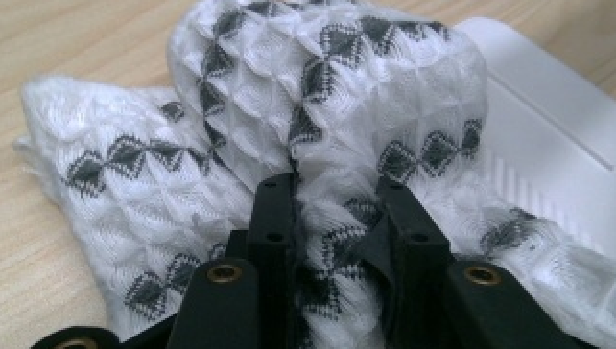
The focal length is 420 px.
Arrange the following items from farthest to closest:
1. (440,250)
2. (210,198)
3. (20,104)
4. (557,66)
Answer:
(557,66) → (20,104) → (210,198) → (440,250)

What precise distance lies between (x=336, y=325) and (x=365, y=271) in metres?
0.01

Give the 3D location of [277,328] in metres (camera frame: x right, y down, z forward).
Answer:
(-0.005, 0.026, 0.069)

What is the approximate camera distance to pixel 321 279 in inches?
2.89

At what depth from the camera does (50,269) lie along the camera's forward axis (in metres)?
0.11

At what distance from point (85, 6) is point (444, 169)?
155 millimetres

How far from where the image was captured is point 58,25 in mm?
157

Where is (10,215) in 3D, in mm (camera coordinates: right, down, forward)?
(-83, 12, 113)

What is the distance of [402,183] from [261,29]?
43mm

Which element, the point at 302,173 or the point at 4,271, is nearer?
the point at 302,173

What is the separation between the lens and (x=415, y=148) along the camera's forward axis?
3.46 inches

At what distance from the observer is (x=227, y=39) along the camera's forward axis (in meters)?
0.09

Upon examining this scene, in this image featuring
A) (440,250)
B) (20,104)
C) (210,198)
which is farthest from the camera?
(20,104)

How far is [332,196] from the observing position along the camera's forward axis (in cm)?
7.9

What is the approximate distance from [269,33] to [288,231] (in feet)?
0.14

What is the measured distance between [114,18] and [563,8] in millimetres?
222

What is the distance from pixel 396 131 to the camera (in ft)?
0.28

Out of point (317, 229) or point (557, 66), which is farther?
point (557, 66)

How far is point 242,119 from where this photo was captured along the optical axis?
3.58 inches

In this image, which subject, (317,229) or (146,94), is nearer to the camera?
(317,229)

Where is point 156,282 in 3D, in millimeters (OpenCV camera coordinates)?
(-31, 22, 83)

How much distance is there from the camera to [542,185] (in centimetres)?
13.1

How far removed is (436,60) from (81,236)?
8.1 centimetres
